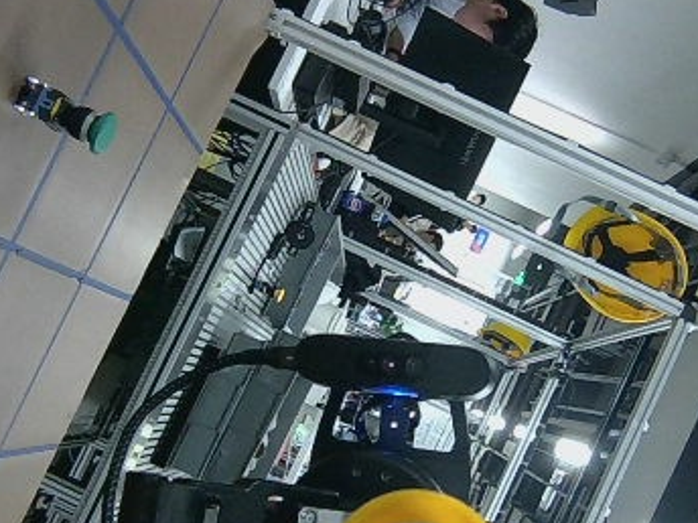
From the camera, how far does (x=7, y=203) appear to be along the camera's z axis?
87.6 centimetres

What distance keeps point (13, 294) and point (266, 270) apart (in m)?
1.425

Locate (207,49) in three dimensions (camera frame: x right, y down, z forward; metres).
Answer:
(-0.180, -0.270, 1.237)

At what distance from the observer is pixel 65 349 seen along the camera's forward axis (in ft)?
3.978

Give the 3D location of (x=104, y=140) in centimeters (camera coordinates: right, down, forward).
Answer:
(-21.0, -10.3, 82.5)

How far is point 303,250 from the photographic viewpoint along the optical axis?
260.6 centimetres

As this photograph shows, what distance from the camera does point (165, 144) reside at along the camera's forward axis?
1241 mm

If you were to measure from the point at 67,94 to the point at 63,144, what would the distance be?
0.064 m

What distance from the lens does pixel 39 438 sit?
4.124ft

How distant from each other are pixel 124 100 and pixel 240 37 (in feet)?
1.122

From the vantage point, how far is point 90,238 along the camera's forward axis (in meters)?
1.125

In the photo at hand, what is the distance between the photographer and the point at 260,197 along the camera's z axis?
2.037m

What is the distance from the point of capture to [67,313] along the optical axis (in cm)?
115.7

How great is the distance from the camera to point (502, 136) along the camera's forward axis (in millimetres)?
1386

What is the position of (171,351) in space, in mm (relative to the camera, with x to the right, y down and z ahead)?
(-371, 189, 1958)
